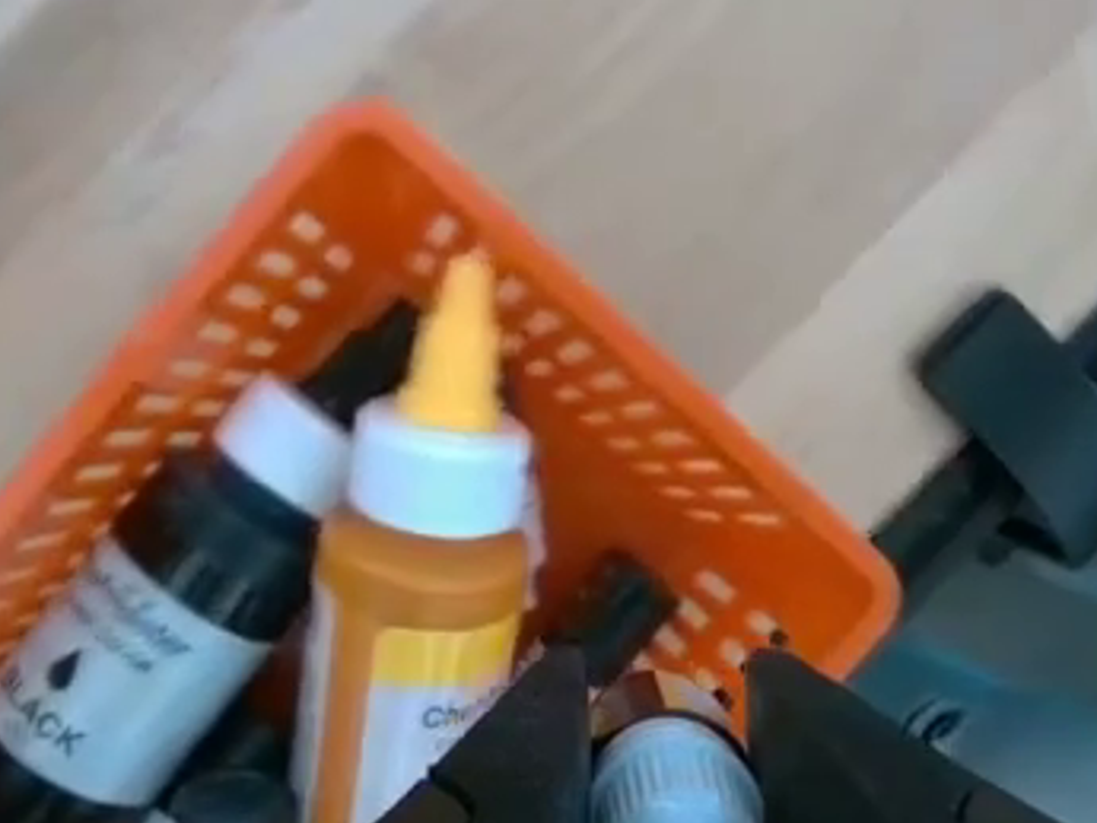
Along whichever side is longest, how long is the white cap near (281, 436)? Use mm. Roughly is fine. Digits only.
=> 21
